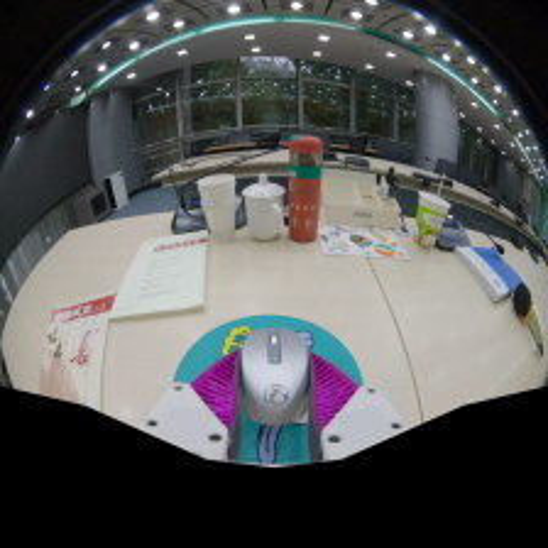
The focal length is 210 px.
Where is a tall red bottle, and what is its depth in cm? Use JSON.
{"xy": [304, 192], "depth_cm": 39.1}
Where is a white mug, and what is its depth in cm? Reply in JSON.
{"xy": [262, 211], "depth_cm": 41.2}
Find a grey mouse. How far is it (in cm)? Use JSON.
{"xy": [272, 375], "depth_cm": 13.0}
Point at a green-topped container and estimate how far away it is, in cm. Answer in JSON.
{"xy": [431, 221], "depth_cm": 37.9}
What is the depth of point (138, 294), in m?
0.321
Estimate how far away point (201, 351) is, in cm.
25.0
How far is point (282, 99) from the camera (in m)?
3.535
